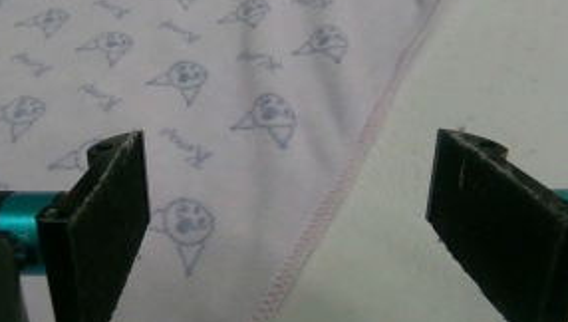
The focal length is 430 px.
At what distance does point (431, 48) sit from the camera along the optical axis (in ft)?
0.73

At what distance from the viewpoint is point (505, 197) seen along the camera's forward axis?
0.251 ft

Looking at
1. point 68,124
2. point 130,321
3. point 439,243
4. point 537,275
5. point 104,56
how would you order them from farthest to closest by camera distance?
point 104,56 → point 68,124 → point 439,243 → point 130,321 → point 537,275

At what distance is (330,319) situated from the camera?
13.8 centimetres

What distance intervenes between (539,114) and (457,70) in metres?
0.04

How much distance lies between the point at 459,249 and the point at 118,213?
0.222 ft

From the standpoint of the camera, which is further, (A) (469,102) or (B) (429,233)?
(A) (469,102)

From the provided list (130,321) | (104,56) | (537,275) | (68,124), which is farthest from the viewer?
(104,56)

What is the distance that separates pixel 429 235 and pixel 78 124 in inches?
6.01

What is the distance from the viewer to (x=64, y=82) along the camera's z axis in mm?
204

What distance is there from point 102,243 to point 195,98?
5.14 inches

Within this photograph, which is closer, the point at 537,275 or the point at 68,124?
the point at 537,275

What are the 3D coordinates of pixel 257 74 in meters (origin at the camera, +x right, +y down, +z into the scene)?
(-0.013, -0.042, 0.209)

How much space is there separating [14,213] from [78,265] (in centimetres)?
1.6

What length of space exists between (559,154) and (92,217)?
17.9cm

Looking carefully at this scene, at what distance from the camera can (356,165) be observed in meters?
0.18

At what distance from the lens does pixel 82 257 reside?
68 millimetres

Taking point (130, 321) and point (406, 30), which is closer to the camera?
point (130, 321)

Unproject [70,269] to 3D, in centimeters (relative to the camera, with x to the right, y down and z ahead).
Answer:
(-3.4, 1.7, 6.6)

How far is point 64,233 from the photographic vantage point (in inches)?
2.56

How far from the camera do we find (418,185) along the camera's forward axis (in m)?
0.17

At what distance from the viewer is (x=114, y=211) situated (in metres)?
0.08

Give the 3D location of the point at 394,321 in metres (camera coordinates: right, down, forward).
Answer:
(0.033, 0.049, 0.138)
